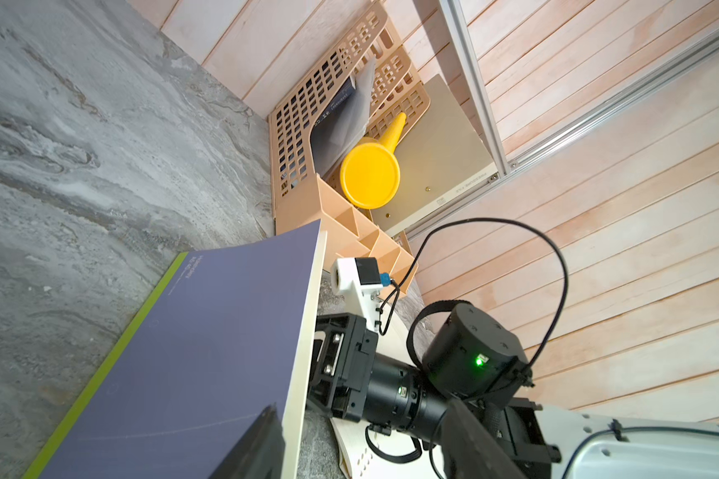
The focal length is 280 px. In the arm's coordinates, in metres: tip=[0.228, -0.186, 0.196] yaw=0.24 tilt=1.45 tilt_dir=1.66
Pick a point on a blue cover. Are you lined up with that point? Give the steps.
Blue cover: at (196, 345)
Going straight down, the gripper lands: below the picture
Gap right in the picture: about -0.023 m
Gap up in the picture: about 0.065 m
Picture right, in the arm's axes = (cos(yaw), sin(yaw)) = (cos(0.24), sin(0.24)) = (0.971, 0.238)
Picture up, in the arm's axes = (-sin(yaw), cos(yaw)) = (-0.238, 0.971)
Move = gap right * picture right + gap up * picture up = -0.023 * (0.971, 0.238) + 0.065 * (-0.238, 0.971) = (-0.038, 0.058) m
Target = tip + move = (0.228, -0.186) + (-0.038, 0.058) = (0.190, -0.128) m
Distance to move = sqrt((-0.038)^2 + 0.058^2) = 0.069 m
Lined up (within 0.02 m)? 0.069 >= 0.02, so no
